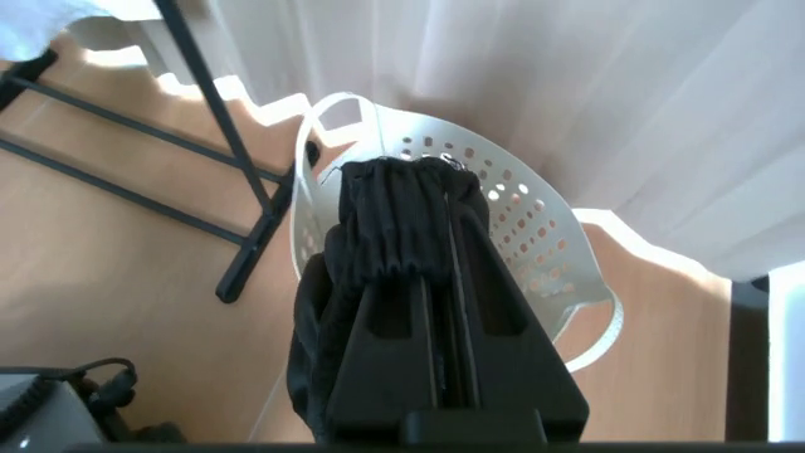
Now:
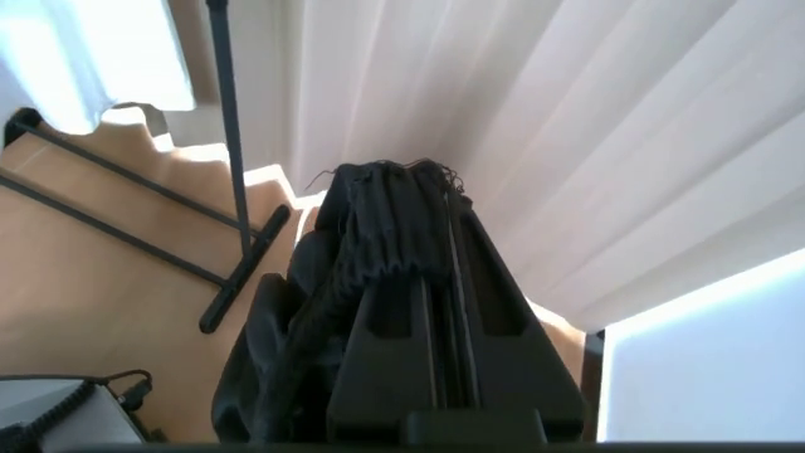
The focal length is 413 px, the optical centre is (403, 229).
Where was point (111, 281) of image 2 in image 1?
[118, 248]
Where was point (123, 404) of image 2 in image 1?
[96, 403]
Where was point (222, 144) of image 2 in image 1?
[234, 76]
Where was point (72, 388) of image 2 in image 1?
[24, 386]
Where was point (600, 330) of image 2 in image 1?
[758, 277]
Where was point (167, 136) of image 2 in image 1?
[171, 75]
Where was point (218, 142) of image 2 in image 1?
[228, 75]
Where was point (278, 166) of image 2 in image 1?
[302, 95]
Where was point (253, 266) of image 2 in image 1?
[277, 218]
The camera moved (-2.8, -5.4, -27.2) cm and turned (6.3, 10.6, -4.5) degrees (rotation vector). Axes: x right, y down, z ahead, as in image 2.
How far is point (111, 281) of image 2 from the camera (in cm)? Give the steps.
In image 1: (118, 248)
Lens distortion: small
Corrected for the turn = (118, 248) rotated by (-6.3, -10.6, 4.5) degrees = (-19, 271)
Shift in x = -19 - 111 = -130 px
Pixels from centre = -19 - 403 = -422 px
Depth = (focal length · move right - pixels from centre · move ahead) / shift = (413 · (-2.8) - (-422) · (-27.2)) / (-130) = (-1156.4 - 11478.4) / (-130) = -12634.8 / (-130) = 97.2 cm
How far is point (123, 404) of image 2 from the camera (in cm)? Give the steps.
In image 1: (96, 403)
Lens distortion: small
Corrected for the turn = (96, 403) rotated by (-6.3, -10.6, 4.5) degrees = (-88, 465)
Shift in x = -88 - 123 = -211 px
Pixels from centre = -88 - 403 = -491 px
Depth = (focal length · move right - pixels from centre · move ahead) / shift = (413 · (-2.8) - (-491) · (-27.2)) / (-211) = (-1156.4 - 13355.2) / (-211) = -14511.6 / (-211) = 68.8 cm
